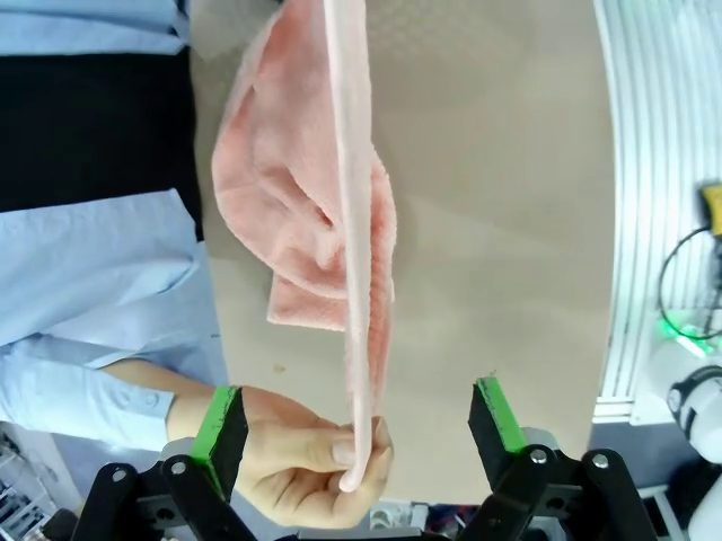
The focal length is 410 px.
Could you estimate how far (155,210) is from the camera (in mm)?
509

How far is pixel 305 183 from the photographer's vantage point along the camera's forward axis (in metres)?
0.475

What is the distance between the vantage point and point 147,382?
0.297 m

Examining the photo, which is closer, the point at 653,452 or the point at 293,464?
the point at 293,464

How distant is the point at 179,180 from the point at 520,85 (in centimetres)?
49.0

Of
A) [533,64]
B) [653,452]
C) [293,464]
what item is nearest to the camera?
[293,464]

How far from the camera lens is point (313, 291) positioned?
1.818 ft

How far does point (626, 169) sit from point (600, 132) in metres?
0.188

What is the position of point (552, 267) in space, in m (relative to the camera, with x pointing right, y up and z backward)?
(0.252, 0.012, -0.496)

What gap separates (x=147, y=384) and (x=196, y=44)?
0.520 meters

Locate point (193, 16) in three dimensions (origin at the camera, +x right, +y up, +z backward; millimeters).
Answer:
(-266, 418, -523)

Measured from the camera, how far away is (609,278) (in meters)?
0.478

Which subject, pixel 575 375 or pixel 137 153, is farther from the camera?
pixel 575 375

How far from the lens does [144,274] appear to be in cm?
46.3

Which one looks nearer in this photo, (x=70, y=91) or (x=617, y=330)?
(x=70, y=91)

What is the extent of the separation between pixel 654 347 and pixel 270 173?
0.723 m

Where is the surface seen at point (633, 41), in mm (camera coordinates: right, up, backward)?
(461, 398, -494)

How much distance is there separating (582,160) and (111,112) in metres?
0.603

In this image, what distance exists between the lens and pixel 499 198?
492mm

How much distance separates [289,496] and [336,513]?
3.3 centimetres

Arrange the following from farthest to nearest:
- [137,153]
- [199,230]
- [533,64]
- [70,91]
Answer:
[199,230] → [137,153] → [533,64] → [70,91]

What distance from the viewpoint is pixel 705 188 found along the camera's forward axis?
50.8 cm

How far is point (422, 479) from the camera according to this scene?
629mm
